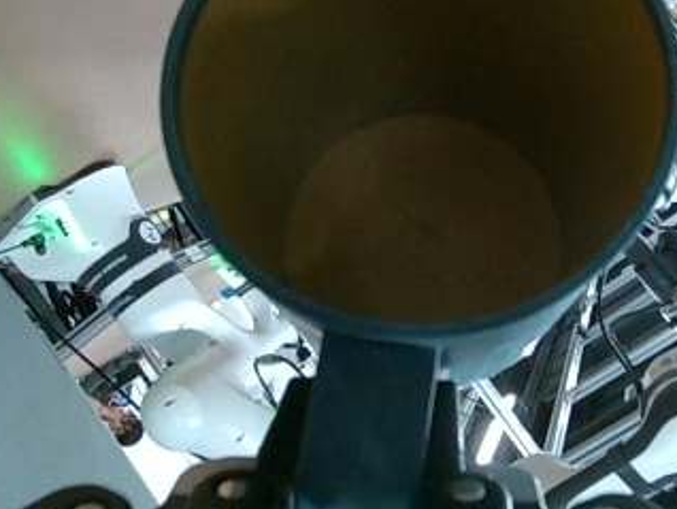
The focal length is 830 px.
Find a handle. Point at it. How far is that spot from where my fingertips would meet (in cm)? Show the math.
Where the fingertips would meet: pixel (370, 455), depth ≈ 16.4 cm
Handle: pixel (369, 409), depth ≈ 12.2 cm
Ahead = object depth - fingertip depth = 12.2 - 16.4 = -4.2 cm
Right of the fingertips ≈ 0.3 cm
Down from the fingertips ≈ -2.3 cm
Straight-line distance = √(ahead² + right² + down²) = √((-4.2)² + 0.3² + (-2.3)²) = 4.8 cm
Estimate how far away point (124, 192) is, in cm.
115.2
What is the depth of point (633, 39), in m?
0.140
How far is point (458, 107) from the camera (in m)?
0.198
